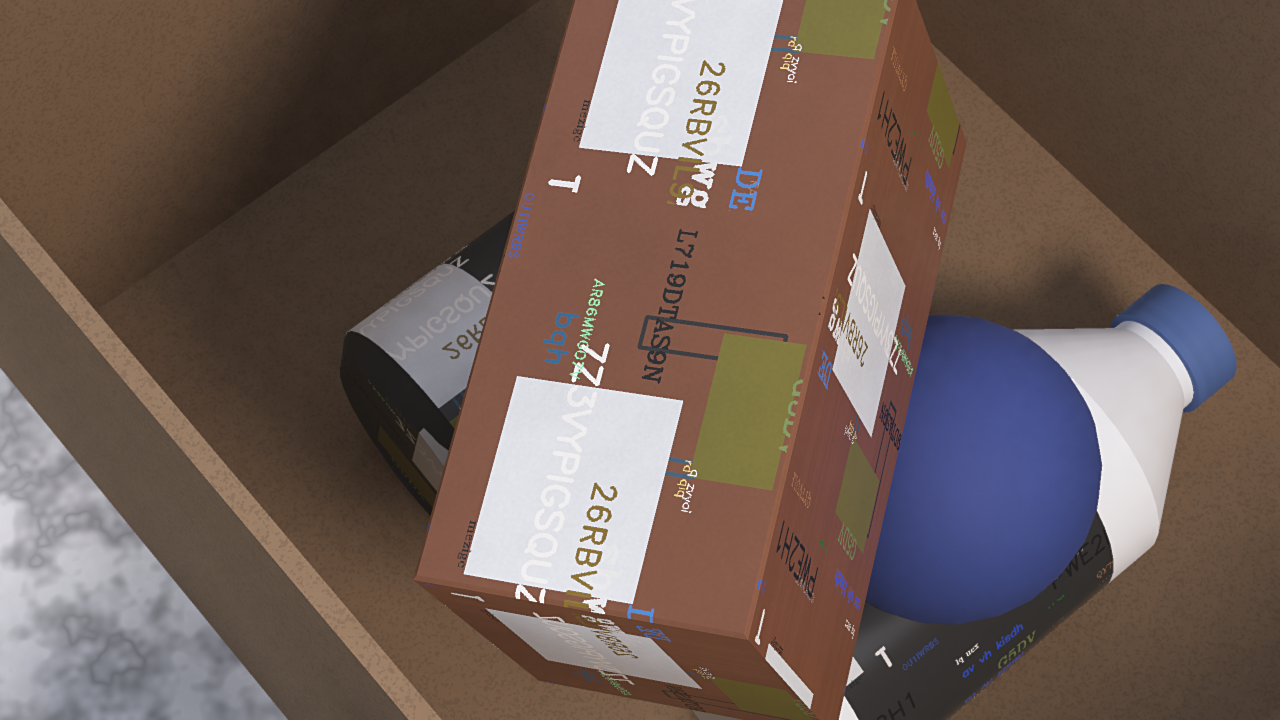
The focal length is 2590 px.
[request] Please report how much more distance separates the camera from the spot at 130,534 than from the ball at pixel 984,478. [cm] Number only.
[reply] 14
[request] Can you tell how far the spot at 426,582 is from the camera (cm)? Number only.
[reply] 46
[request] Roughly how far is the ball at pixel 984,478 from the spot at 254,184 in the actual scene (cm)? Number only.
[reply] 26
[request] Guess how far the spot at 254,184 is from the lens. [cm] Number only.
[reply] 70
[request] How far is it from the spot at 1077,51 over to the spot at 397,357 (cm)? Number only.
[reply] 19
